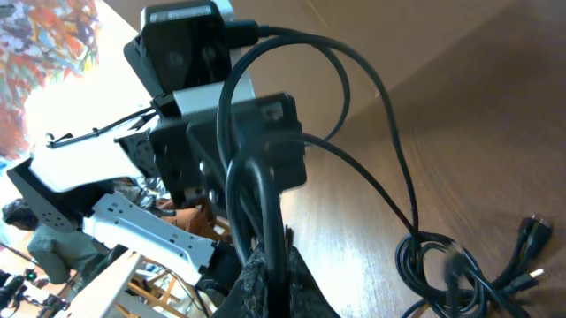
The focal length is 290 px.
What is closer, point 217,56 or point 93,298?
point 217,56

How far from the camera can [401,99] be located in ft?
2.480

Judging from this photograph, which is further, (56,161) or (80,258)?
(80,258)

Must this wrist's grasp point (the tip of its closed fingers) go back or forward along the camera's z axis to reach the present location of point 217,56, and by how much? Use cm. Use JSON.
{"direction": "forward", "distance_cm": 7.8}

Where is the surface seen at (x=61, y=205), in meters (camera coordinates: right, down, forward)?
(-0.318, 0.069, 0.412)

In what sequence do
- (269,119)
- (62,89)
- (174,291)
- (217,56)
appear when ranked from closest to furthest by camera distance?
(217,56) → (269,119) → (62,89) → (174,291)

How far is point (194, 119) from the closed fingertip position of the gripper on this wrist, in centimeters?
11.6

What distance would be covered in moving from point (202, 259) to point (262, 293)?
437 mm

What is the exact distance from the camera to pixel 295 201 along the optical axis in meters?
0.780

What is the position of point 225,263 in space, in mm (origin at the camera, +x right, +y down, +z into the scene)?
(-92, 175, 473)

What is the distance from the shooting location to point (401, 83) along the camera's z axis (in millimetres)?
819

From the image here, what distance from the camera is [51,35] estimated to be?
6.435 ft

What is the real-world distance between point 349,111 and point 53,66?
89.07 inches

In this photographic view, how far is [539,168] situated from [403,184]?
196 millimetres

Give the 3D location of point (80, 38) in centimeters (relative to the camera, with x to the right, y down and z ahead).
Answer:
(-136.8, -81.8, 194.6)

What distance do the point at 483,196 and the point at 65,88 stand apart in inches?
104.11

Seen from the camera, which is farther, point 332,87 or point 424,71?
point 332,87

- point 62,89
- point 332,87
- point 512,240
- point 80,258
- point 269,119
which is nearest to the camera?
point 269,119

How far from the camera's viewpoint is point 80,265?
6.313ft

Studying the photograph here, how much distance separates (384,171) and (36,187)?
587mm

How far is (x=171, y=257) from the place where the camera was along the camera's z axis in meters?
0.455

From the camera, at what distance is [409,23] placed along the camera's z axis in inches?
29.79

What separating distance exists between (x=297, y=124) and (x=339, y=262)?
37.2 cm

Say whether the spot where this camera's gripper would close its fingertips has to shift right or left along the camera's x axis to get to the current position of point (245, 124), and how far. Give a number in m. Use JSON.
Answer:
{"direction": "left", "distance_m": 0.021}

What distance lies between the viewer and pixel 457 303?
313mm

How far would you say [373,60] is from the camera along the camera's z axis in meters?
0.811

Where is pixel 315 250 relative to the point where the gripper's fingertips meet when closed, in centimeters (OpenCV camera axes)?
(7.0, 15.2, 48.2)
